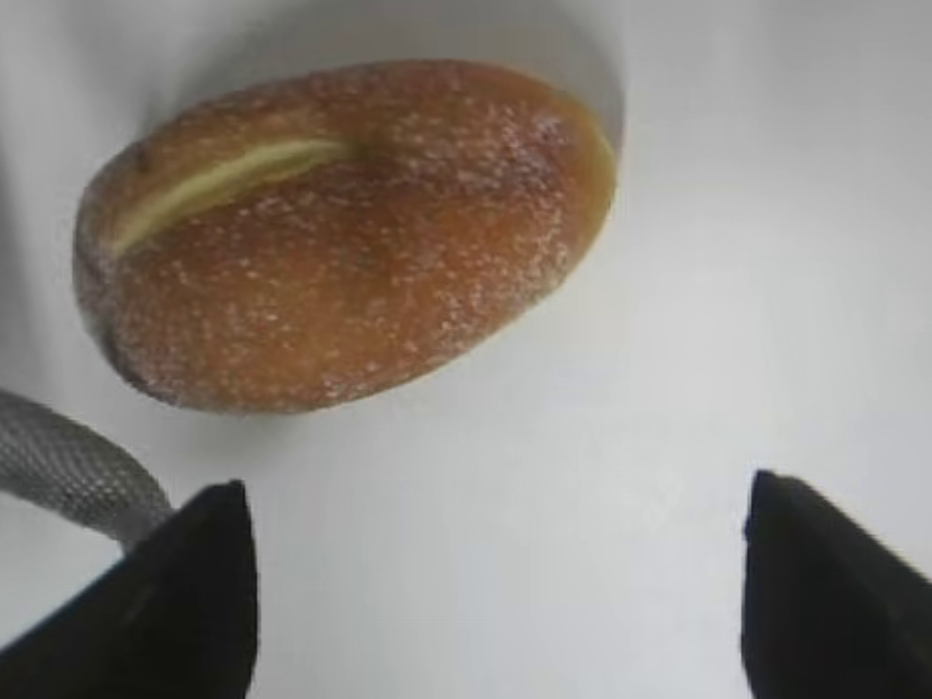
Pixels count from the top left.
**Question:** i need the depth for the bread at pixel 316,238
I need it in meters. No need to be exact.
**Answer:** 0.17 meters, roughly.

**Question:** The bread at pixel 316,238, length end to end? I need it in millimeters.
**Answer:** Roughly 111 millimeters at its longest.

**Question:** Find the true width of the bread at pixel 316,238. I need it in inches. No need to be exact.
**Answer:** Something like 2 inches.

